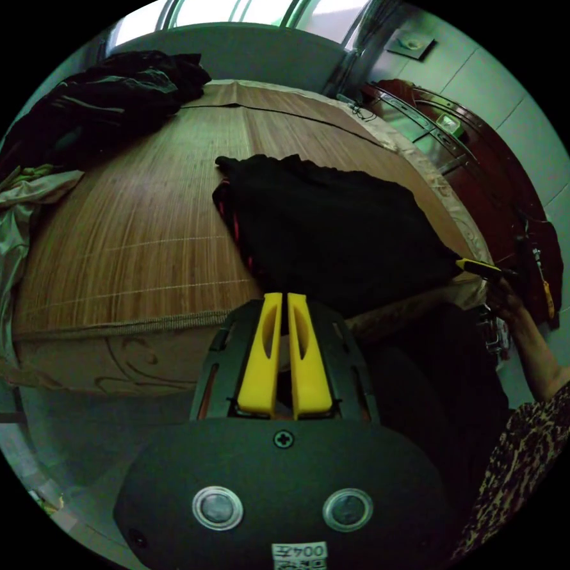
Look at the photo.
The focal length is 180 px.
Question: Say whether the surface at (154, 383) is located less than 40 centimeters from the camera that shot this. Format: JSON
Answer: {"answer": true}

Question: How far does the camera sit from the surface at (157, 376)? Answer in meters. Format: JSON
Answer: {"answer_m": 0.173}

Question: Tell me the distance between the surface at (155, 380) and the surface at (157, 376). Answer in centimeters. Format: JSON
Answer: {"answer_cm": 1.1}

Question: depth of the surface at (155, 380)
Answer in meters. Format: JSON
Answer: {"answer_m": 0.176}

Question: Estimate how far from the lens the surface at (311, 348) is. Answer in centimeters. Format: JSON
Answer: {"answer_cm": 8.2}

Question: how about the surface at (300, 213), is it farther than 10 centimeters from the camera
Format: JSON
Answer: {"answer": true}

